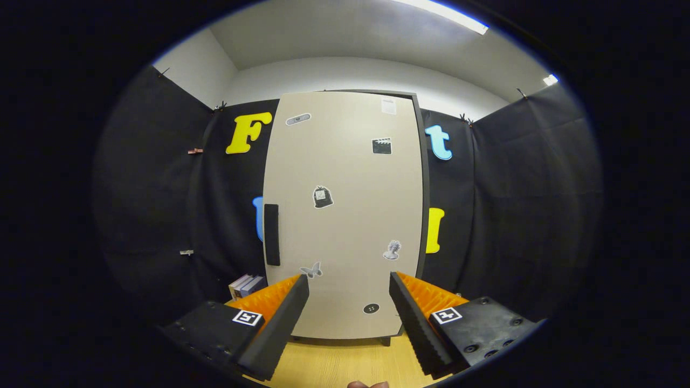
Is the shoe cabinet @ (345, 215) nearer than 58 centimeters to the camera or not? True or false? true
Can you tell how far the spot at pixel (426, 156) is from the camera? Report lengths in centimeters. 35.2 centimeters
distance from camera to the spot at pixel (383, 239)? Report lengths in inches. 12.8 inches
